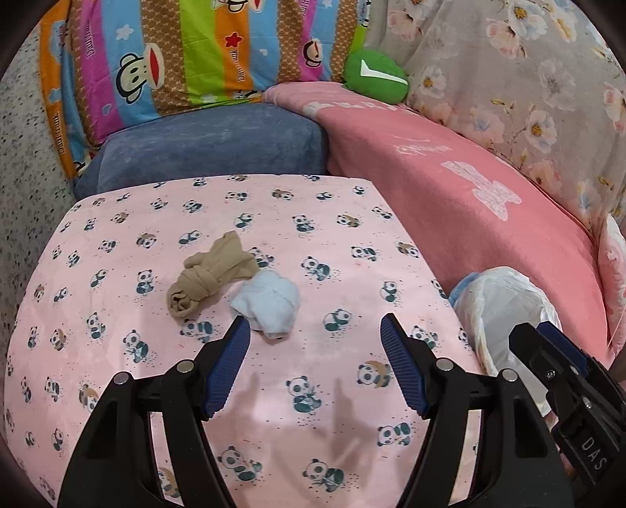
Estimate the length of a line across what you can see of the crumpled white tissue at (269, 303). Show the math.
Physical span ≈ 6.2 cm
Endpoints: (243, 281), (293, 323)
Span in the image = √((293 − 243)² + (323 − 281)²) = 65 px
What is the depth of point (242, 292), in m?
0.210
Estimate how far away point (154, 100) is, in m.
0.591
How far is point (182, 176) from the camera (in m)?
0.520
